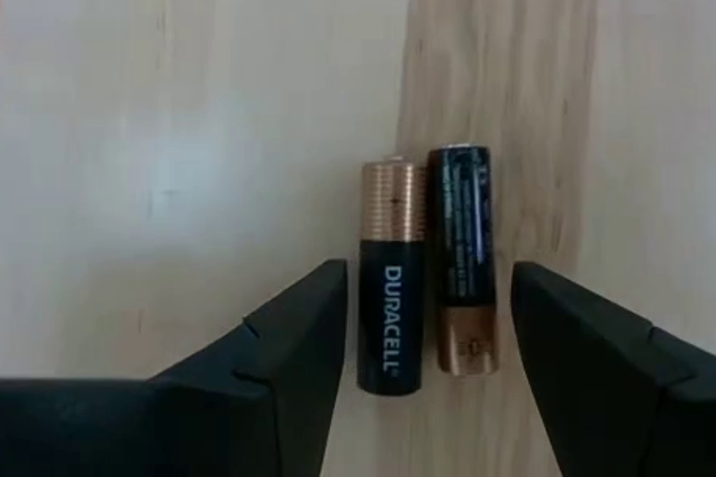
In the real world, how wide is the copper-topped cylindrical battery at <391, 244>? Answer in a sentence. Answer: The copper-topped cylindrical battery at <391, 244> is approximately 1.3 cm in width.
How long is the copper-topped cylindrical battery at <391, 244> from one end to the other? Answer in a sentence. Answer: From one end to the other, the copper-topped cylindrical battery at <391, 244> is roughly 4.7 cm.
